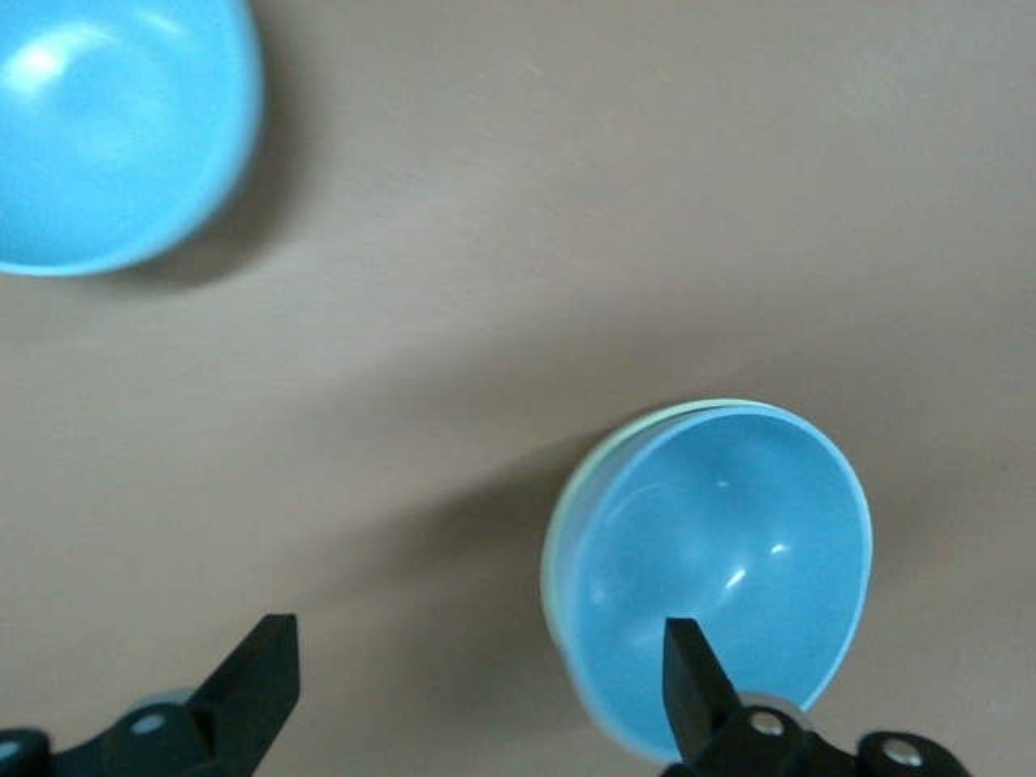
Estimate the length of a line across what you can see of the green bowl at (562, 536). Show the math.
Physical size ≈ 13.5 cm
Opposite edges: (551, 630), (866, 508)
Apparent size = sqrt((866 - 551)^2 + (630 - 508)^2) = 338 px
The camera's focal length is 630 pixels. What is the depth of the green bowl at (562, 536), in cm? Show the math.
Distance = focal length * physical size / apparent size = 630 * 13.5 / 338 = 25.2 cm
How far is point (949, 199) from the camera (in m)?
0.289
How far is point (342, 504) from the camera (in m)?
0.279
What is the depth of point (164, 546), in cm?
27.4
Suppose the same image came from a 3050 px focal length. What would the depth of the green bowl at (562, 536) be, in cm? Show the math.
Distance = focal length * physical size / apparent size = 3050 * 13.5 / 338 = 121.8 cm
